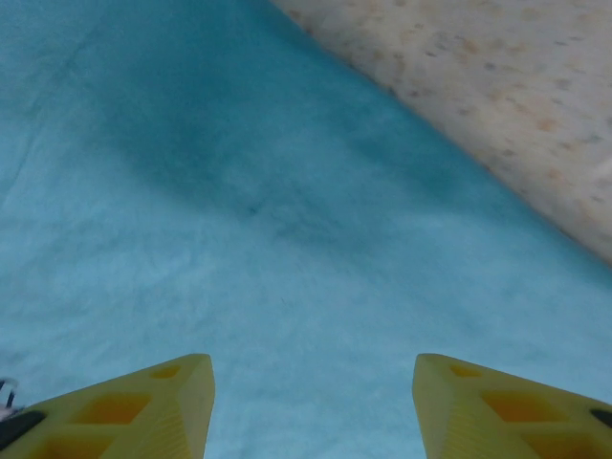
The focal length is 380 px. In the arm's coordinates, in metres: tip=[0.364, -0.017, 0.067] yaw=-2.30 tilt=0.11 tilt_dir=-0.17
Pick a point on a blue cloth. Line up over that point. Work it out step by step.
Blue cloth: pixel (215, 193)
Spot straight below the gripper: (320, 269)
Error right in the picture ≈ -0.038 m
Error up in the picture ≈ 0.030 m
Picture right, in the arm's axes = (cos(yaw), sin(yaw)) = (cos(-2.30), sin(-2.30)) = (-0.666, -0.746)
Picture up, in the arm's axes = (-sin(yaw), cos(yaw)) = (0.746, -0.666)
Move = error right × picture right + error up × picture up = -0.038 × (-0.666, -0.746) + 0.030 × (0.746, -0.666) = (0.048, 0.008) m
Goal = tip + move = (0.364, -0.017) + (0.048, 0.008) = (0.412, -0.009) m
Length of the move = √(0.048² + 0.008²) = 0.049 m
Lined up to begin with (within 0.02 m)? 0.049 ≥ 0.02, so no
